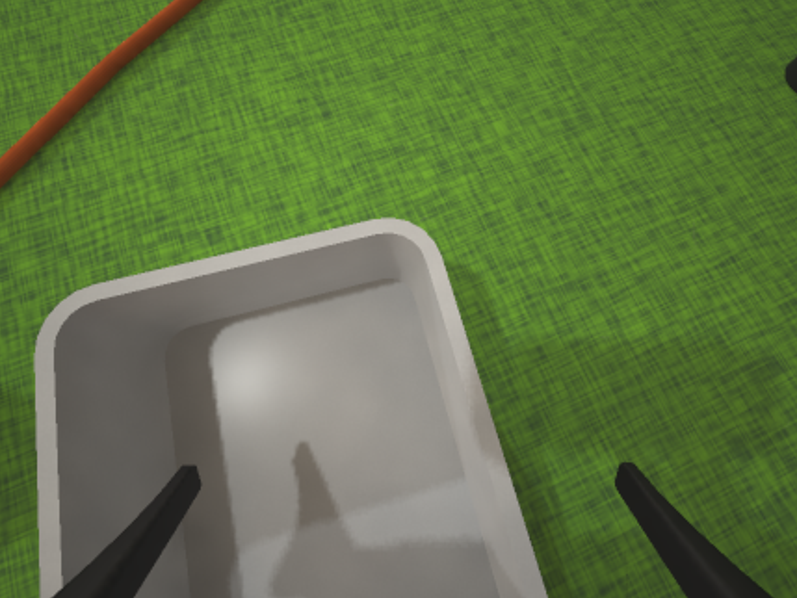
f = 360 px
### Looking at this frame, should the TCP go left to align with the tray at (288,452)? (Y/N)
Y

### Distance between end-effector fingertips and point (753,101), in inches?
8.9 in

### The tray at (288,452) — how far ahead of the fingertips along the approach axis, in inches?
1.2 in

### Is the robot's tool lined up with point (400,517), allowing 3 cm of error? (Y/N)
N

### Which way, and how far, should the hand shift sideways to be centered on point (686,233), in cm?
right 11.8 cm

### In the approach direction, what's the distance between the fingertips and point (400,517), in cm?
2.0 cm

